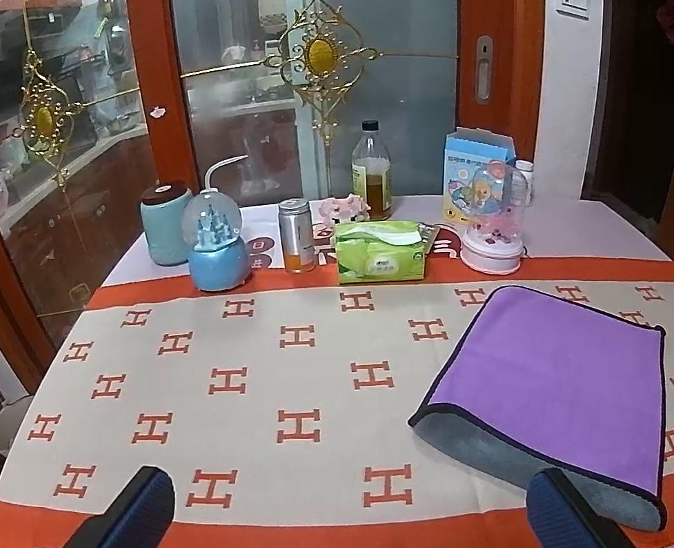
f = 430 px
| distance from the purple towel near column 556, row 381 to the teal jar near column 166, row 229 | 66.3 cm |
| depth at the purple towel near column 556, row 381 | 45.7 cm |
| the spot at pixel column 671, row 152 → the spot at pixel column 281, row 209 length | 295.0 cm |
